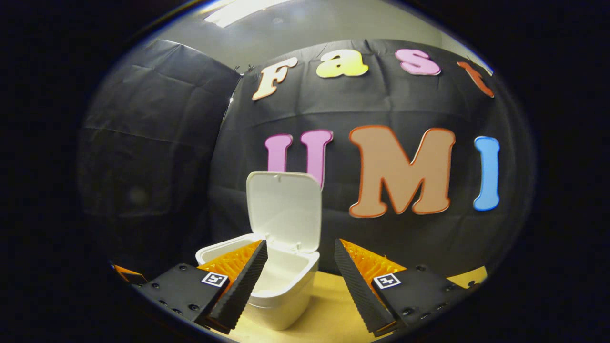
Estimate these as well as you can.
Point (200, 169) appears at a camera distance of 77.6 centimetres.
The range from the camera to point (385, 222) is 42.3 centimetres.
Point (411, 251) appears at a camera distance of 37.7 centimetres.
